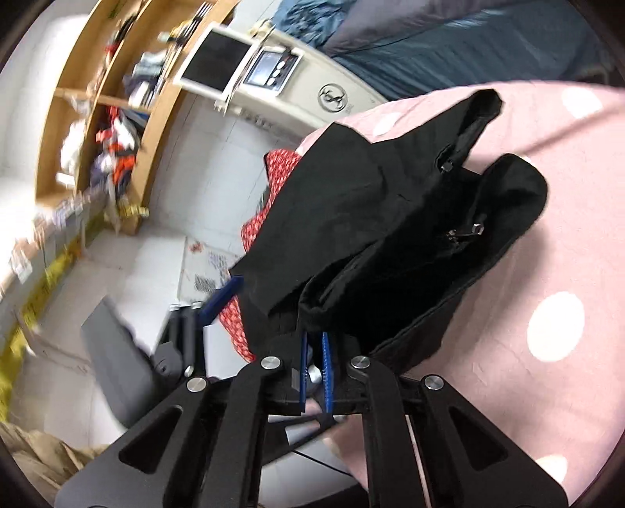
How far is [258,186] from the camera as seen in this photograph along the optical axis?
1478mm

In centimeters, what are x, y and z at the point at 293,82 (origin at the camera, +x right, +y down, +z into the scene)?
(-7.6, -73.0, 82.9)

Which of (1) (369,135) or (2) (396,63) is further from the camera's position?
(2) (396,63)

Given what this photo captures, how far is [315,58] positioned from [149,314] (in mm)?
1307

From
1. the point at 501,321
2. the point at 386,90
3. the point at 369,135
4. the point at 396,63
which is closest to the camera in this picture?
the point at 501,321

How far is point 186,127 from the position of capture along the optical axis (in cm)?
112.6

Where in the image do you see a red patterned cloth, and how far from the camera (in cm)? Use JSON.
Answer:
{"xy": [274, 184], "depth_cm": 55.8}

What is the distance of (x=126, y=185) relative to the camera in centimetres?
97.3

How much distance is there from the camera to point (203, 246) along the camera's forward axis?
57.04 inches

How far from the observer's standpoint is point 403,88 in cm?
107.8

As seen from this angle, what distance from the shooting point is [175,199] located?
1.317 meters

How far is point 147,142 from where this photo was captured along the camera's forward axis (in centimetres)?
91.2

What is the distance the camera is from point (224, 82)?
0.826m

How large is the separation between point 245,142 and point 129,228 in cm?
86.7

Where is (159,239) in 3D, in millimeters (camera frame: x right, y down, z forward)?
(-924, -92, 1253)

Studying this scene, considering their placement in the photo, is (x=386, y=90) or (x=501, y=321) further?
(x=386, y=90)

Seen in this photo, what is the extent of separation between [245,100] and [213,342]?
101.2cm

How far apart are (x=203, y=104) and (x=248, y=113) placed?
387 millimetres

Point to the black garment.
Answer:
(391, 219)
